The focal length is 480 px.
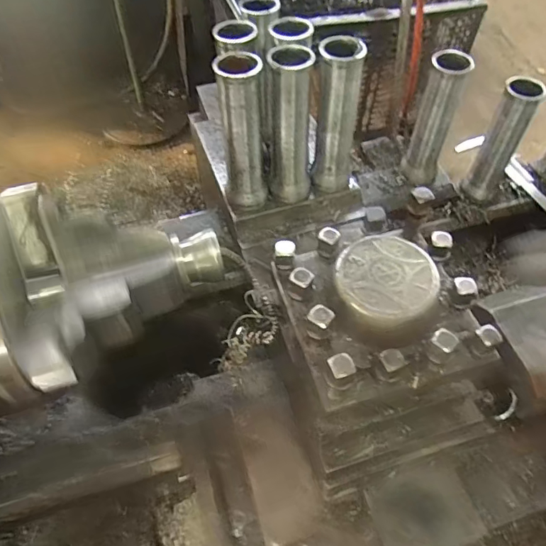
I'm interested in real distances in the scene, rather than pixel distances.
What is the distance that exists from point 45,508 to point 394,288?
0.432m

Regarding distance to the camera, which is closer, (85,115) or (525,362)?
(525,362)

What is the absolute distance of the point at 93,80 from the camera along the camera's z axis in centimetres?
222.6

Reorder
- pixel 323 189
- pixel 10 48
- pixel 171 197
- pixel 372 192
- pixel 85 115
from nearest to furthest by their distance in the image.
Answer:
pixel 323 189, pixel 372 192, pixel 171 197, pixel 10 48, pixel 85 115

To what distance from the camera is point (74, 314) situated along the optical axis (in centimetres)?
42.7

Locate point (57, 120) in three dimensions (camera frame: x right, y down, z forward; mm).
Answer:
(-1003, -709, 2251)

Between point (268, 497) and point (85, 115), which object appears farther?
point (85, 115)

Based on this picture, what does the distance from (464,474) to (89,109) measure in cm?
229.7

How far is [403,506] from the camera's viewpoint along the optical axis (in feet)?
1.545

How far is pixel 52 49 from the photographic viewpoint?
6.949 ft

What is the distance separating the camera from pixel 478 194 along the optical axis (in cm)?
75.8

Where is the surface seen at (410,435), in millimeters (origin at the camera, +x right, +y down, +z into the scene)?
(129, 153, 454)

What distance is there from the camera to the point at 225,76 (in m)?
0.509

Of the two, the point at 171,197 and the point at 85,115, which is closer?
the point at 171,197

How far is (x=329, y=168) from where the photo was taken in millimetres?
640

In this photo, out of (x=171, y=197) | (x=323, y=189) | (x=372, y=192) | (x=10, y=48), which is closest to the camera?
(x=323, y=189)

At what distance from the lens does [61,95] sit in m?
2.222

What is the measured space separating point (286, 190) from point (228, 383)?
10.32 inches

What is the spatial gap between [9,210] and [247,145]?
0.874ft

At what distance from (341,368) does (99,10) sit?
2263 millimetres

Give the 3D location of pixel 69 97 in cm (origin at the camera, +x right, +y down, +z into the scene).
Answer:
(-94.1, -81.3, 223.8)

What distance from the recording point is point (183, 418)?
556mm

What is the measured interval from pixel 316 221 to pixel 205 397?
10.78 inches
